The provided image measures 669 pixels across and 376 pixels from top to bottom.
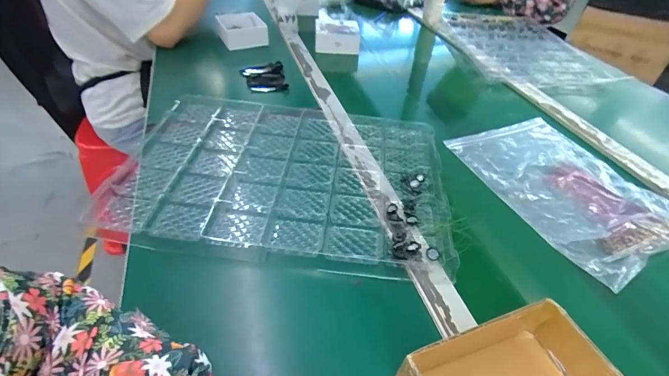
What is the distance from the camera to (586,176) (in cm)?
56.3

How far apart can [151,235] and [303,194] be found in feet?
0.64

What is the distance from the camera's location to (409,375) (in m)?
0.29

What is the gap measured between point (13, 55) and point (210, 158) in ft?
2.90

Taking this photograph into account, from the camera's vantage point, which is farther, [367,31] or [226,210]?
[367,31]

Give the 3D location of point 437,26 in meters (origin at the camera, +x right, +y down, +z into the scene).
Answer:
(0.340, -0.536, 1.180)

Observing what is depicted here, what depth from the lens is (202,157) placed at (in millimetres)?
545

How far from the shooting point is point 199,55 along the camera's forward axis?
903 millimetres

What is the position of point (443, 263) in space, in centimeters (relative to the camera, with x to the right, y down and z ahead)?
(12.3, 8.6, 40.5)

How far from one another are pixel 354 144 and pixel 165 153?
0.973 ft

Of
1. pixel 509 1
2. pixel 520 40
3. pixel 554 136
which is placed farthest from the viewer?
pixel 509 1

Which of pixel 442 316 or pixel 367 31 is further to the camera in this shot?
pixel 367 31

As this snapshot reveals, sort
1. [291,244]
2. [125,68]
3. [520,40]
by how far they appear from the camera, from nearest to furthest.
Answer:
[291,244] → [125,68] → [520,40]

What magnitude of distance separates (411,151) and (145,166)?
16.01 inches

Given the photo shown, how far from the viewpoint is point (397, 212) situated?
1.538 feet

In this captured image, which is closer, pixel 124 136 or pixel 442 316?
pixel 442 316

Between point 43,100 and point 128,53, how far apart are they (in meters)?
0.46

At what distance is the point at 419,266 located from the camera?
1.352 feet

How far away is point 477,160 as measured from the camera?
594 millimetres

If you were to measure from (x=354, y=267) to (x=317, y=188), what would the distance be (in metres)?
0.14

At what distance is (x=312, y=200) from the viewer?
1.599 feet

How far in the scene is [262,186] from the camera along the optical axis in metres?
0.50

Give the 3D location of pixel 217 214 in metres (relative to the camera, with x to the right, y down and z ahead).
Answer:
(-0.150, 0.034, 0.456)
